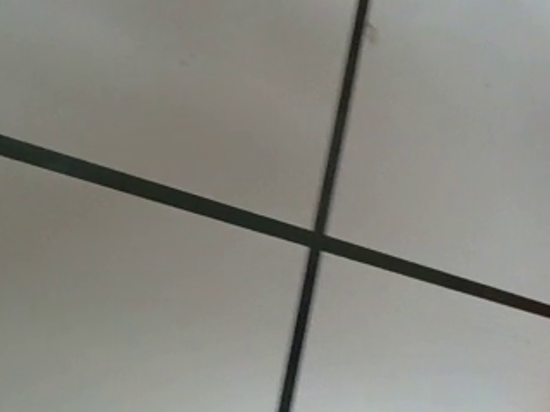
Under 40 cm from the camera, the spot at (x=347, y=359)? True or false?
True.
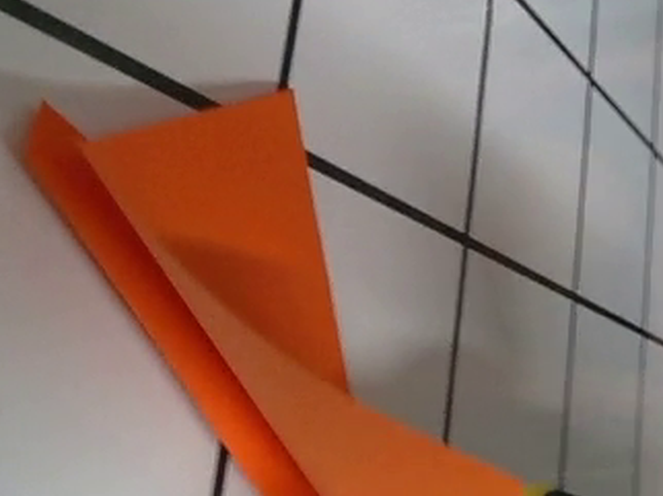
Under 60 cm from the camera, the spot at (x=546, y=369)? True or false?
True.
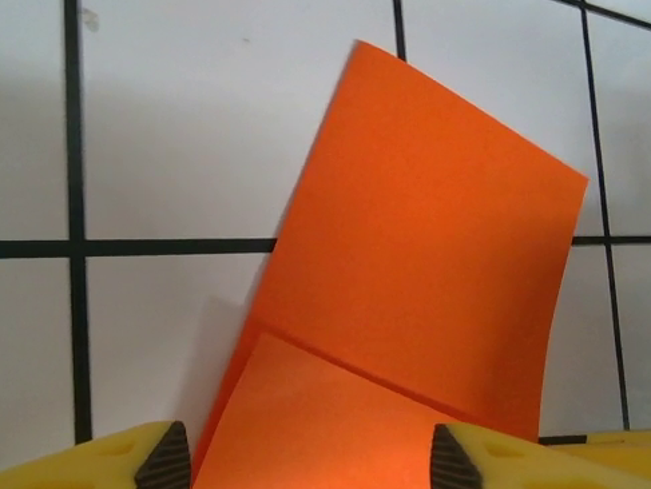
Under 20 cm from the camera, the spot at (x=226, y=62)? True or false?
True.
